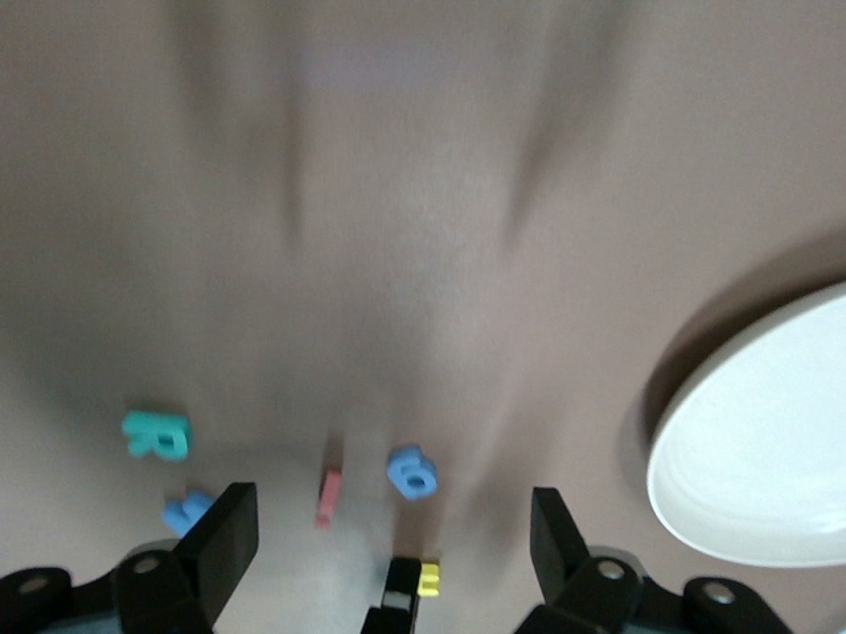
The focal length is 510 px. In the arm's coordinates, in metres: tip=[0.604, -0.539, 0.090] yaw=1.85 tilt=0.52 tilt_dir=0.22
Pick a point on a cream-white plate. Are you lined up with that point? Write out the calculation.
Cream-white plate: pixel (760, 451)
Spot straight below the gripper: (410, 338)
Gap right in the image ≈ 0.184 m
Gap up in the image ≈ -0.068 m
Image right, in the arm's axes = (cos(yaw), sin(yaw)) = (cos(1.85), sin(1.85)) = (-0.276, 0.961)
Image up, in the arm's axes = (-sin(yaw), cos(yaw)) = (-0.961, -0.276)
Move = gap right × image right + gap up × image up = 0.184 × (-0.276, 0.961) + (-0.068) × (-0.961, -0.276) = (0.015, 0.196) m
New position = tip + move = (0.604, -0.539) + (0.015, 0.196) = (0.619, -0.343) m
Length of the move = √(0.015² + 0.196²) = 0.197 m
Lined up (within 0.02 m)? 0.197 ≥ 0.02, so no
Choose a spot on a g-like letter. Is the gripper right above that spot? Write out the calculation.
G-like letter: pixel (411, 470)
Spot straight below the gripper: (410, 338)
Gap right in the image ≈ -0.002 m
Gap up in the image ≈ -0.086 m
Image right, in the arm's axes = (cos(yaw), sin(yaw)) = (cos(1.85), sin(1.85)) = (-0.276, 0.961)
Image up, in the arm's axes = (-sin(yaw), cos(yaw)) = (-0.961, -0.276)
Move = gap right × image right + gap up × image up = -0.002 × (-0.276, 0.961) + (-0.086) × (-0.961, -0.276) = (0.083, 0.022) m
New position = tip + move = (0.604, -0.539) + (0.083, 0.022) = (0.687, -0.517) m
Length of the move = √(0.083² + 0.022²) = 0.086 m
Lined up (within 0.02 m)? 0.086 ≥ 0.02, so no
